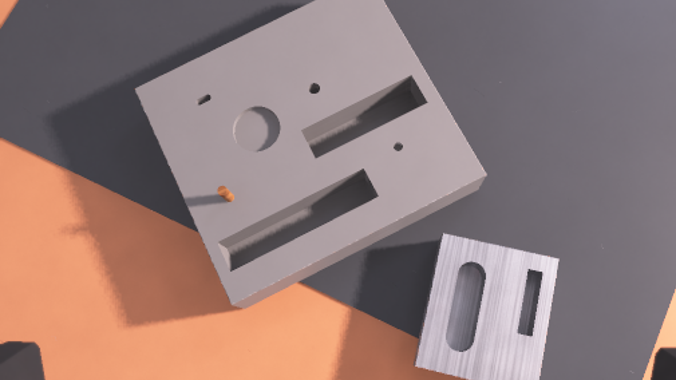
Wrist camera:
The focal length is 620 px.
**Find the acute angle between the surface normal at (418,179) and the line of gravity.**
about 0°

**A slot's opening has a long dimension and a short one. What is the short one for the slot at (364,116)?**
about 1 inch

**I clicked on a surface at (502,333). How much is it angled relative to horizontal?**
about 0°

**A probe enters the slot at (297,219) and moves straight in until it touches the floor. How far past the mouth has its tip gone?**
about 1 inch

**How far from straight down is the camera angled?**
about 15°

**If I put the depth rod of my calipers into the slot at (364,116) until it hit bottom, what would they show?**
about 1 inch

